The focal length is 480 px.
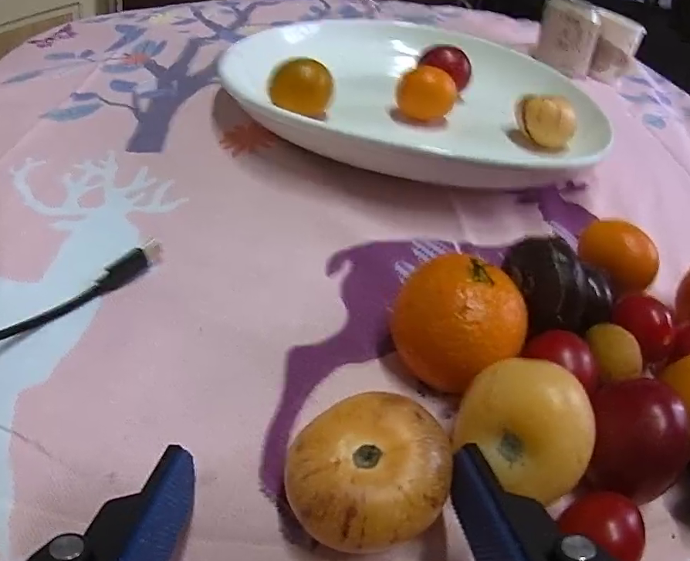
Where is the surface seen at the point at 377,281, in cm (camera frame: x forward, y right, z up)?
(18.9, 1.3, 0.0)

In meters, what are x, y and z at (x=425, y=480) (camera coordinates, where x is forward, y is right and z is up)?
(0.103, 0.019, -0.046)

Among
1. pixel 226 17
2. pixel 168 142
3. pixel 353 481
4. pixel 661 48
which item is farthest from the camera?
pixel 661 48

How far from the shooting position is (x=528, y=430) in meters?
0.110

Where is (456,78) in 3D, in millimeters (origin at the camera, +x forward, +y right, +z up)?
(299, 77, 140)

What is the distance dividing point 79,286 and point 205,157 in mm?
106

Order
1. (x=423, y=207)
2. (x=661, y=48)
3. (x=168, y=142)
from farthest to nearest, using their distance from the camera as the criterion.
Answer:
1. (x=661, y=48)
2. (x=168, y=142)
3. (x=423, y=207)

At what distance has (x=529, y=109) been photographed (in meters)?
0.264

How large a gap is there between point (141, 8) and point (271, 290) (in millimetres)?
1096

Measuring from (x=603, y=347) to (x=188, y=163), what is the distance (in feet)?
0.704

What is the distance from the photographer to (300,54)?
33.3 centimetres

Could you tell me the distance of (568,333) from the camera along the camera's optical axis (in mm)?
150

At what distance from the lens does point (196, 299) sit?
173 millimetres

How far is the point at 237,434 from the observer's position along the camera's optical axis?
13.5 centimetres

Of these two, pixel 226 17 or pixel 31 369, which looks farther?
pixel 226 17

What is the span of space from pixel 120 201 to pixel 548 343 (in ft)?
0.646

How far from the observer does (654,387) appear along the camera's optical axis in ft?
0.400

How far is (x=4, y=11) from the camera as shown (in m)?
0.801

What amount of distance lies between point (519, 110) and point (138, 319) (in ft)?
0.807

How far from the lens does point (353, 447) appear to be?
107 millimetres

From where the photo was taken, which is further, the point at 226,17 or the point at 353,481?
the point at 226,17

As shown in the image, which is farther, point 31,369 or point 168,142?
point 168,142

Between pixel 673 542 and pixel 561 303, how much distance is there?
0.097 metres
